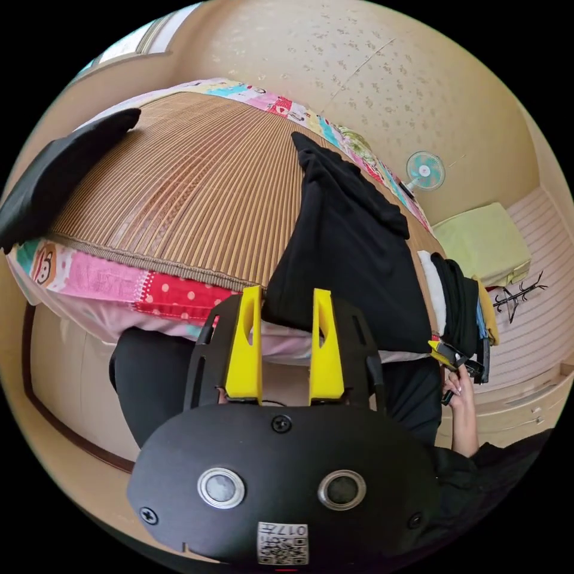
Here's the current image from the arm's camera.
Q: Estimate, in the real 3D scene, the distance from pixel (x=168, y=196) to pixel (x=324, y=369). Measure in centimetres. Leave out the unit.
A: 27.3
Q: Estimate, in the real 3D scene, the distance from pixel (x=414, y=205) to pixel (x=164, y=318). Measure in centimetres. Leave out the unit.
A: 167.7
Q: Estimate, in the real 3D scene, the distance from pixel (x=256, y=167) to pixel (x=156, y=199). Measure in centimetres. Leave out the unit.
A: 19.7
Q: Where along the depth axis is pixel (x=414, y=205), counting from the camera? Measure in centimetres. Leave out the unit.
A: 107.3
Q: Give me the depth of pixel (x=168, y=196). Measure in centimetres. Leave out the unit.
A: 17.9
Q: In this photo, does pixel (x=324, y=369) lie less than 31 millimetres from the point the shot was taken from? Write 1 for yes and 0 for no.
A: 0
